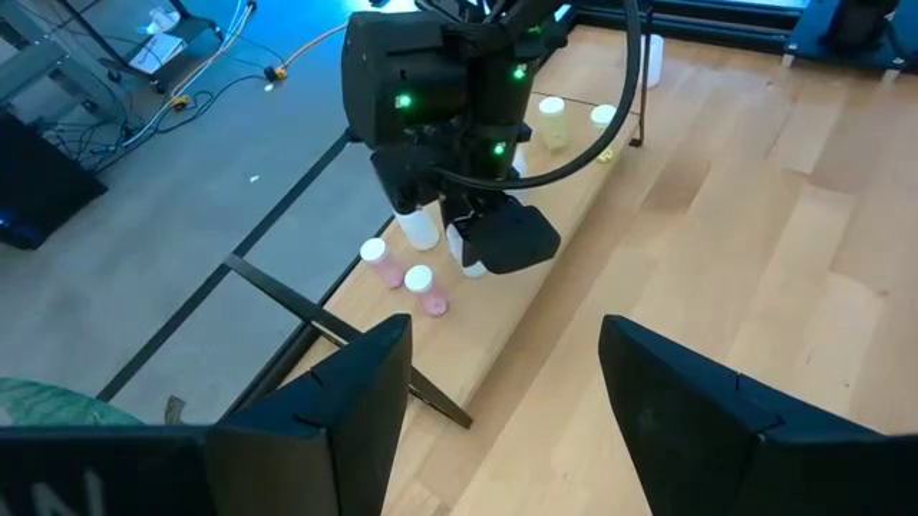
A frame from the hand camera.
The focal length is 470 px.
1. How far ahead of the fingertips is the pink bottle at (419, 278), measured along the gripper's pointing direction?
About 30.1 centimetres.
2. Does the end effector need a leftward or rightward shift to align with the pink bottle at (419, 278)?
Left, that's it.
